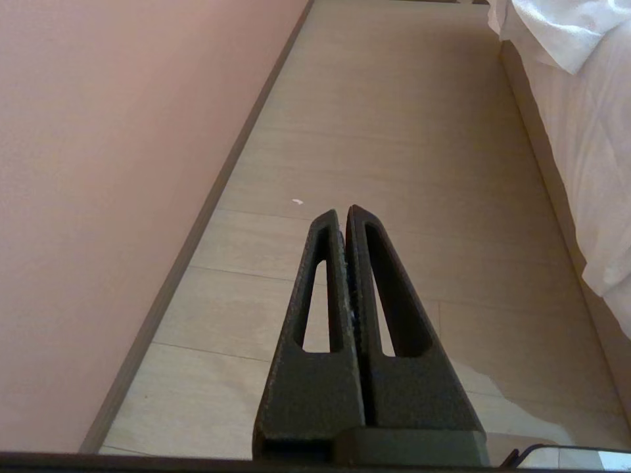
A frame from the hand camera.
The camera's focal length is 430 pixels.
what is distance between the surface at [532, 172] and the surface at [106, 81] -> around 111.2 cm
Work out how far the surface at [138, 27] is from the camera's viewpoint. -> around 68.1 cm
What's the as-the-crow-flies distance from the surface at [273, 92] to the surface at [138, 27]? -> around 86.4 cm
